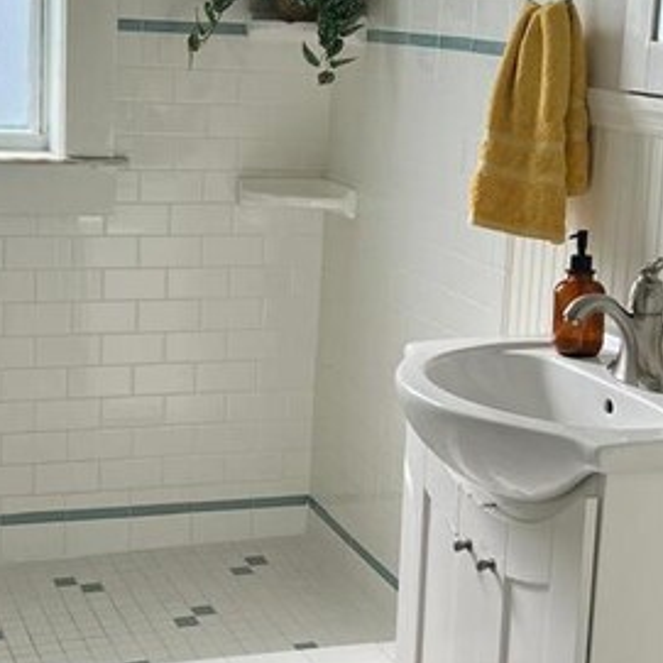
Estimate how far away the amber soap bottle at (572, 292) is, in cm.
257.7
